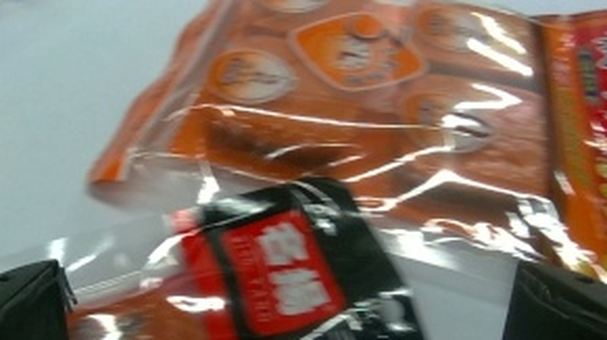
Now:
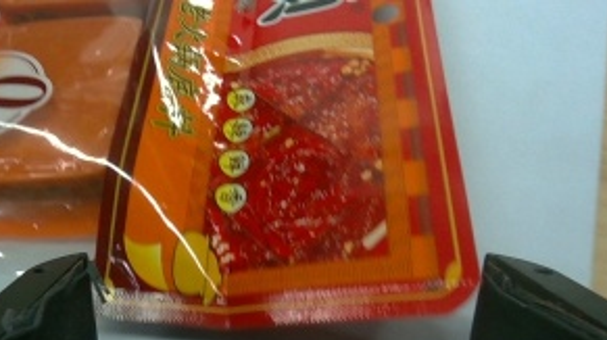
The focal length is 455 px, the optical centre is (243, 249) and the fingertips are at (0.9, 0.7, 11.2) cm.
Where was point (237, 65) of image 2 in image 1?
[603, 145]
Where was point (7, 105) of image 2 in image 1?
[469, 133]
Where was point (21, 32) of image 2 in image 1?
[445, 81]
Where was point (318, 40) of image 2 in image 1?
out of view
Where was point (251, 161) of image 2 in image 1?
out of view
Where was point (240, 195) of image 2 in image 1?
out of view
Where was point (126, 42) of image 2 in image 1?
[531, 109]
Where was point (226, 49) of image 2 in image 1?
[586, 131]
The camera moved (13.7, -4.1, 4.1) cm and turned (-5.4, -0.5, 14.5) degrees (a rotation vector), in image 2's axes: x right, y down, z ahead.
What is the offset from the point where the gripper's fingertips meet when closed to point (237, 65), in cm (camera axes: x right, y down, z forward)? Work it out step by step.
Match in image 1: (603, 145)
Lens distortion: small
Without the rotation = (603, 145) rotated by (5.4, 0.5, -14.5) degrees = (578, 6)
Parallax in x = 578 - 237 = 341 px
Pixels from centre = 578 - 243 = 335 px
Depth = (focal length * move right - pixels from centre * move ahead) / parallax = (455 * 13.7 - 335 * 4.1) / 341 = (6233.5 - 1373.5) / 341 = 4860 / 341 = 14.3 cm
Right of the camera = (x - centre x) * depth / focal length = (237 - 243) * 14.3 / 455 = -0.2 cm
Down from the camera = (y - centre y) * depth / focal length = (65 - 249) * 14.3 / 455 = -5.8 cm
From the fingertips = (right, down, depth) - fingertips = (-0.2, -5.8, 14.3) - (0.9, 0.7, 11.2) = (-1.1, -6.5, 3.1) cm
Between the fingers? no
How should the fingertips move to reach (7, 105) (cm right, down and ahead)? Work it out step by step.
Match in image 1: (469, 133)
Lens distortion: small
Without the rotation = (469, 133) rotated by (5.4, 0.5, -14.5) degrees = (439, 30)
Parallax in x = 439 - 7 = 432 px
Pixels from centre = 439 - 243 = 196 px
Depth = (focal length * move right - pixels from centre * move ahead) / parallax = (455 * 13.7 - 196 * 4.1) / 432 = (6233.5 - 803.6) / 432 = 5429.9 / 432 = 12.6 cm
Right of the camera = (x - centre x) * depth / focal length = (7 - 243) * 12.6 / 455 = -6.5 cm
Down from the camera = (y - centre y) * depth / focal length = (105 - 249) * 12.6 / 455 = -4.0 cm
From the fingertips = (right, down, depth) - fingertips = (-6.5, -4.0, 12.6) - (0.9, 0.7, 11.2) = (-7.4, -4.7, 1.4) cm
Between the fingers? no
